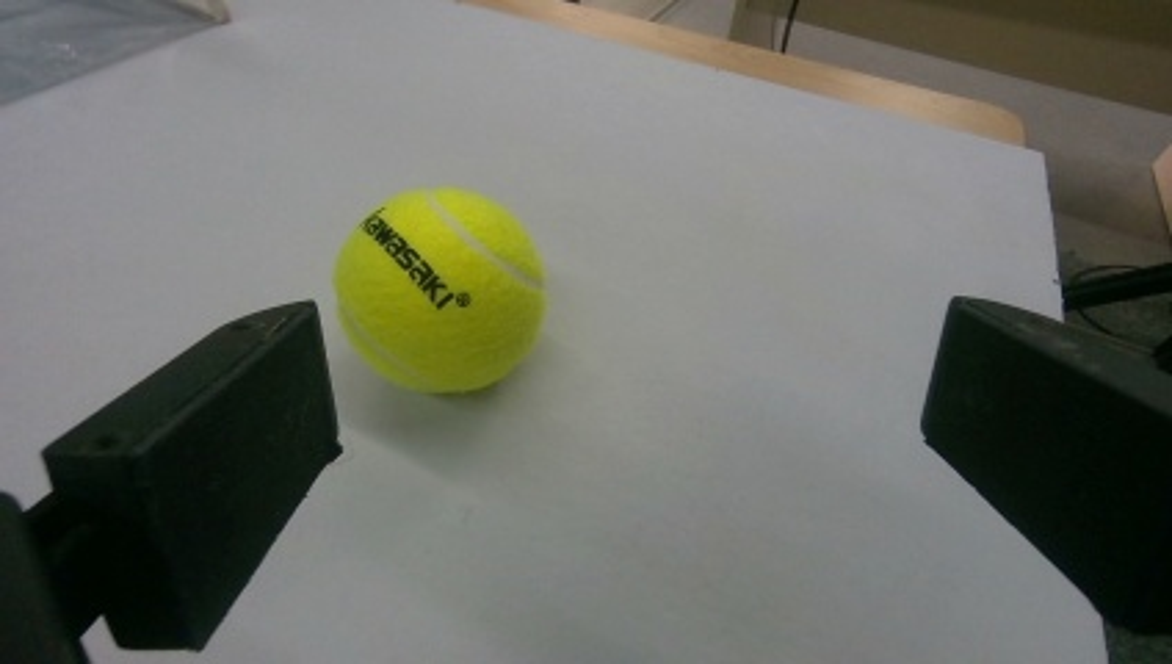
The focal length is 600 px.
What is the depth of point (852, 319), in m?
0.242
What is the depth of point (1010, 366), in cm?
7.6
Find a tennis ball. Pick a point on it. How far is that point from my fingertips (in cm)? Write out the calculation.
Where the fingertips would meet: pixel (632, 378), depth ~ 11.2 cm
Tennis ball: pixel (438, 269), depth ~ 16.7 cm
Forward = object depth - fingertip depth = 16.7 - 11.2 = 5.5 cm
Right of the fingertips ~ -4.9 cm
Down from the fingertips ~ -2.6 cm
Straight-line distance = sqrt(forward**2 + right**2 + down**2) = sqrt(5.5**2 + (-4.9)**2 + (-2.6)**2) = 7.8 cm
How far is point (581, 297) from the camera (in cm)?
24.5
